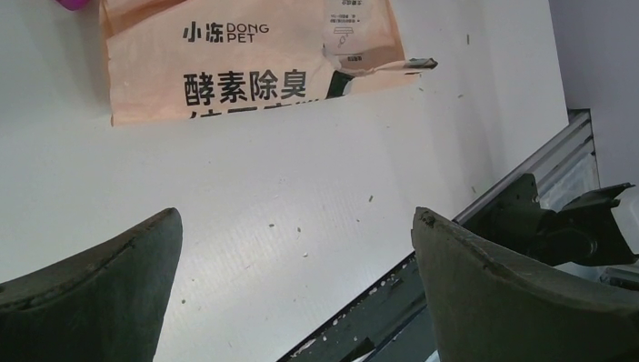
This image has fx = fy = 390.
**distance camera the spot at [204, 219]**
Roughly 29.5 cm.

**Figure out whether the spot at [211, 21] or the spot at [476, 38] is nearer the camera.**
The spot at [211, 21].

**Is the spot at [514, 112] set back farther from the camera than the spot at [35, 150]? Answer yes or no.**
Yes.

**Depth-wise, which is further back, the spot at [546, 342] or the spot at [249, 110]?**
The spot at [249, 110].

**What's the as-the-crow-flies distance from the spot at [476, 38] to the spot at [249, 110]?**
Roughly 32.2 cm.

